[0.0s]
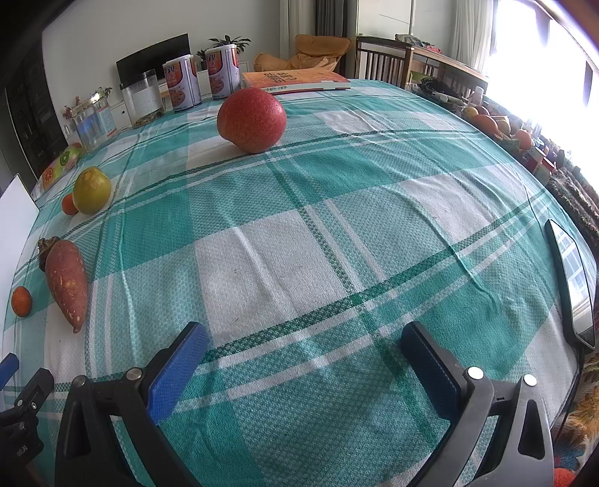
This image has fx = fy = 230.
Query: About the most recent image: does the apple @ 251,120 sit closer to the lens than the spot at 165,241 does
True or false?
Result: False.
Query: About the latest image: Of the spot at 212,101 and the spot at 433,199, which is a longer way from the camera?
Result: spot at 212,101
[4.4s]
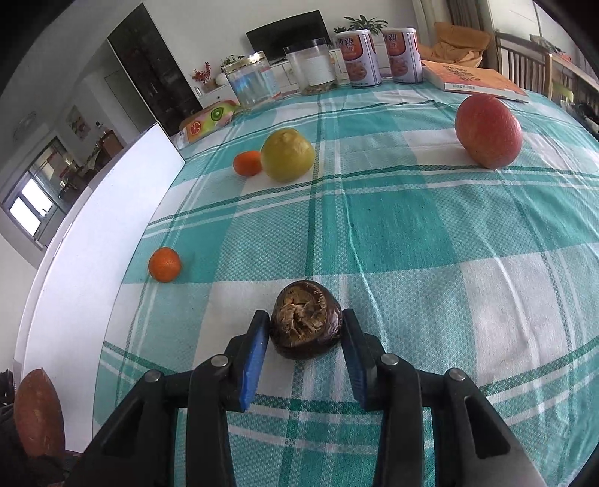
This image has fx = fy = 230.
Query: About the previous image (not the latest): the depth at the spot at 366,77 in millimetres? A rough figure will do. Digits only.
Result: 1649
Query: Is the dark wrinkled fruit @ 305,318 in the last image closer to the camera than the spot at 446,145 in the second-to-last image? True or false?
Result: True.
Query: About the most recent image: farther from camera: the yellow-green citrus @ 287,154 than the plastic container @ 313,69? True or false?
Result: False.
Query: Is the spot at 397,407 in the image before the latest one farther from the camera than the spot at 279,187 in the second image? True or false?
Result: False.
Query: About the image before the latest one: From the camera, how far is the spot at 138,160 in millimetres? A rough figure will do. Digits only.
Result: 229
